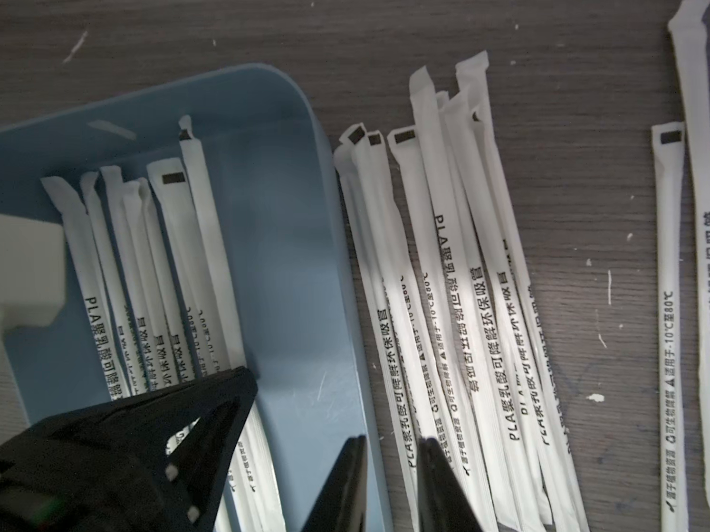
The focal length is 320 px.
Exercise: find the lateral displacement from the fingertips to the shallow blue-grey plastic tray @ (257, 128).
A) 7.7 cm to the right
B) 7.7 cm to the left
B

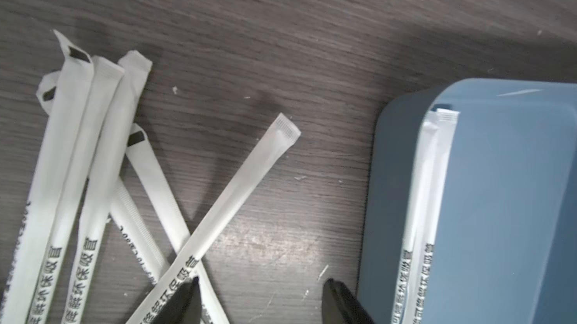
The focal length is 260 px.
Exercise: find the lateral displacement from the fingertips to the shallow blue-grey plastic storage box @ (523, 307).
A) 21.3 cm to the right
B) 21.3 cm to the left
A

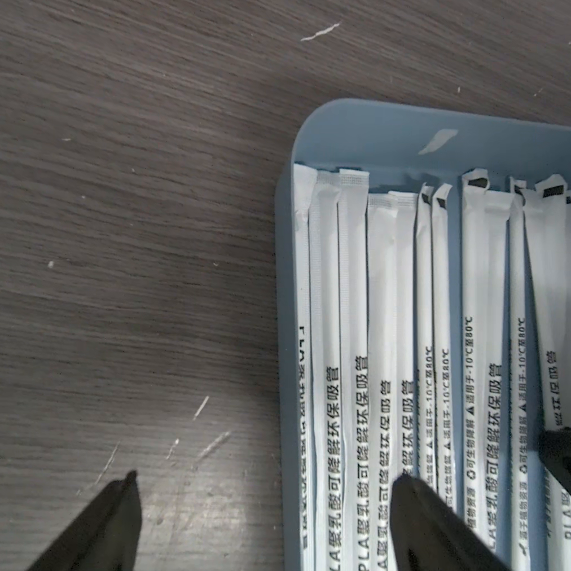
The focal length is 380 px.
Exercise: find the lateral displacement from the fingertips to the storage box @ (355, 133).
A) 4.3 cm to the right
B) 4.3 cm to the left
A

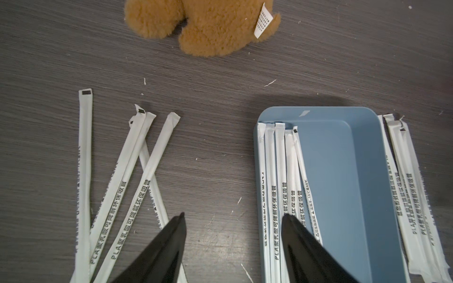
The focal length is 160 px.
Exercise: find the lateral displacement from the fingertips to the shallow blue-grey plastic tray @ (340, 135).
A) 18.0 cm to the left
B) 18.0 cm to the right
B

